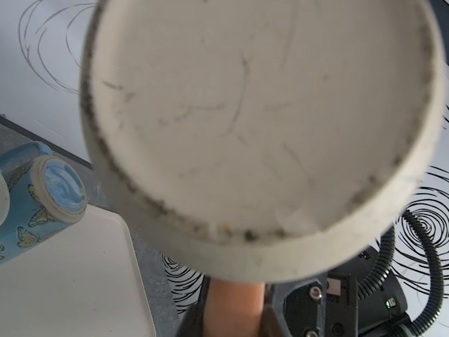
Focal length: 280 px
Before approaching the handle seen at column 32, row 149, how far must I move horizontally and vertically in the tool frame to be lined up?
9.8 inches left, 2.6 inches down.
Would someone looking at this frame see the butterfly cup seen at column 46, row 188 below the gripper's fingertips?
Nope.
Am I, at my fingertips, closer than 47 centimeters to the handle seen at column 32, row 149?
Yep.
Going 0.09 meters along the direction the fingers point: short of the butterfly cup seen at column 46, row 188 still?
Yep.
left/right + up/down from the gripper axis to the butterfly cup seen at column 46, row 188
7.7 inches left, 3.1 inches down.
